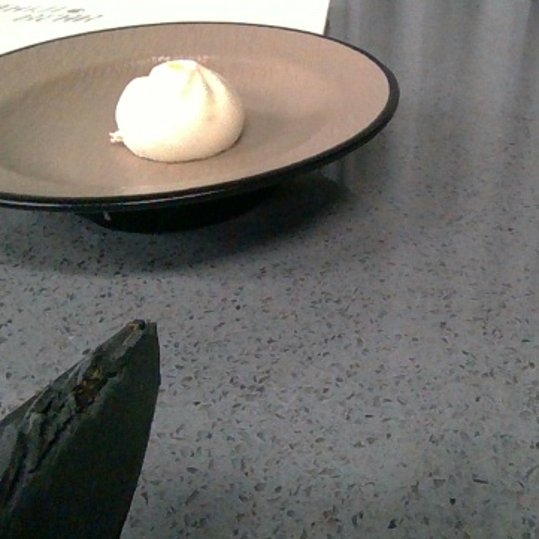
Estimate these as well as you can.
Could you tell me how far to the left or right the plate seen at (x=12, y=132) is from the fingers in millimeters? A rough figure will do. Return JSON. Positive means left.
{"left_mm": 165}
Along the approach axis, how far is the plate seen at (x=12, y=132) ahead of the jaws in millimeters? A rough figure will do. Return JSON.
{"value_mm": 186}
